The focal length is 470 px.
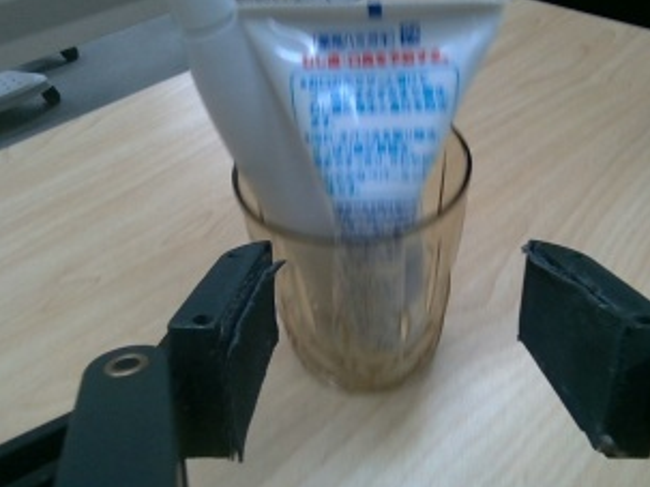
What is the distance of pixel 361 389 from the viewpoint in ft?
0.668

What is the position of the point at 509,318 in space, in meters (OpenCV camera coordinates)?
(0.089, 0.036, 0.219)

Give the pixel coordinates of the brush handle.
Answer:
(226, 89)

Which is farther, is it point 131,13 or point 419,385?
point 131,13

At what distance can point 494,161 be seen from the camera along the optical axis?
30.0cm

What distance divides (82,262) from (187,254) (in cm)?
6.2

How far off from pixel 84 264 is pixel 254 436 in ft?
0.500

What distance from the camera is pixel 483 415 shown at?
0.189m

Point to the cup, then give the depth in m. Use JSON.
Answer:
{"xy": [367, 314], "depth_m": 0.175}

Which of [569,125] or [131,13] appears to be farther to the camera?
[131,13]

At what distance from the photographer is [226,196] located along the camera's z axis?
30.5 centimetres

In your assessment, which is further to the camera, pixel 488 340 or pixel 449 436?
pixel 488 340

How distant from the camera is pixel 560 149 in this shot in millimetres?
302

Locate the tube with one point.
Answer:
(378, 110)

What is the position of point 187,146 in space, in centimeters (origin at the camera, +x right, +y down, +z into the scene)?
(-10.0, -7.1, 34.9)

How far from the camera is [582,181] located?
27.9 centimetres

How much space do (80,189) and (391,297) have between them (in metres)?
0.253

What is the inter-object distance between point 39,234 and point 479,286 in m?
0.266

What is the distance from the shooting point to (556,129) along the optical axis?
0.317 m

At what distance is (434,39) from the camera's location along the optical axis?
0.139m
